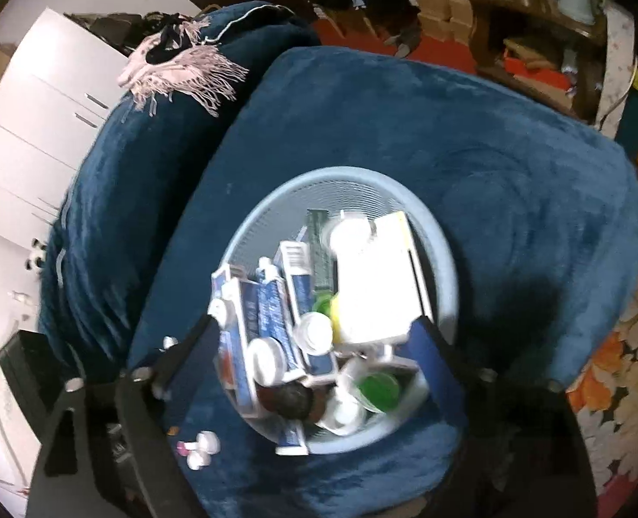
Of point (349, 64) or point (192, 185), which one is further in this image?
point (192, 185)

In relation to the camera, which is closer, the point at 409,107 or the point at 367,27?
the point at 409,107

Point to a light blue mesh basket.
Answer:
(358, 184)

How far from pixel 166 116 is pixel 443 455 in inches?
29.62

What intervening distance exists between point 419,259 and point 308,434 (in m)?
0.16

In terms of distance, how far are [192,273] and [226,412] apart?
27.8 cm

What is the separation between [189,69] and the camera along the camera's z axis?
0.46m

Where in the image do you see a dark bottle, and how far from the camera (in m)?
(287, 403), 0.178 m

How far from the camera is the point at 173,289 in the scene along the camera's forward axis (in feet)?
1.69

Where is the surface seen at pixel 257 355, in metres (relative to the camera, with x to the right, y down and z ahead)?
(-0.047, 0.074, 0.193)

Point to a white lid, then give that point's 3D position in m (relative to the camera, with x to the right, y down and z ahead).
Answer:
[267,359], at (-0.037, 0.075, 0.185)

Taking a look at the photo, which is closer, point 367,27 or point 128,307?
point 128,307

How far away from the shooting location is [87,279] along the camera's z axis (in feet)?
1.56

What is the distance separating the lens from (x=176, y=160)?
521 millimetres

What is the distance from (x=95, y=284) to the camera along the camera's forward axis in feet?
1.59

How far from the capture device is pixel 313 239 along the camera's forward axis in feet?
0.73

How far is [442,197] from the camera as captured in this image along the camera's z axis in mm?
248

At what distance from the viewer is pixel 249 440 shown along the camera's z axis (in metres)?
0.29

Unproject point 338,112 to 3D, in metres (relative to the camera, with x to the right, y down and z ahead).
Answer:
(0.032, -0.237, 0.384)

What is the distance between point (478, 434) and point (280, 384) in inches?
6.28
